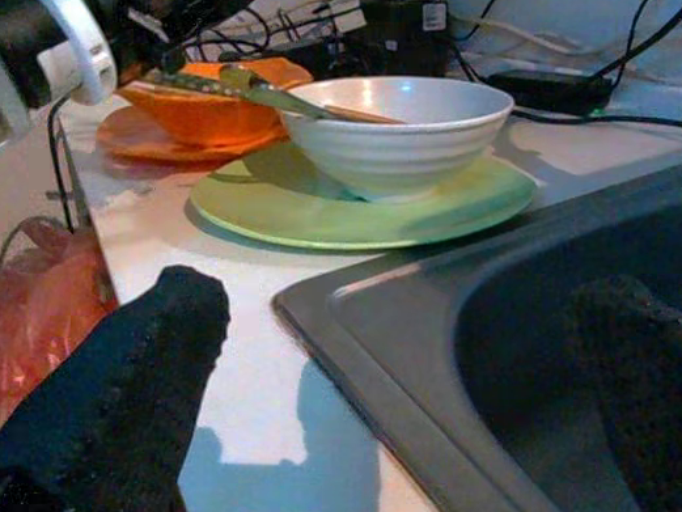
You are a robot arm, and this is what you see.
<question>Need the closer of the spot at (314, 420) and the spot at (227, 316) to the camera.</question>
<answer>the spot at (227, 316)</answer>
<question>Compute the norm of the vector from the spot at (227, 106) to the spot at (314, 420). (Unit: cm)</question>
<answer>30.4 cm</answer>
<question>Now determine: the spot at (166, 215) or the spot at (41, 342), which is farther from the camera?</question>
<answer>the spot at (41, 342)</answer>
<question>Depth of the spot at (649, 18) from the viewer (cm)?</question>
<answer>48.3 cm</answer>
<question>Say whether the spot at (227, 106) sits closer to the lens than the spot at (449, 22) does. Yes or no?</question>
<answer>yes</answer>
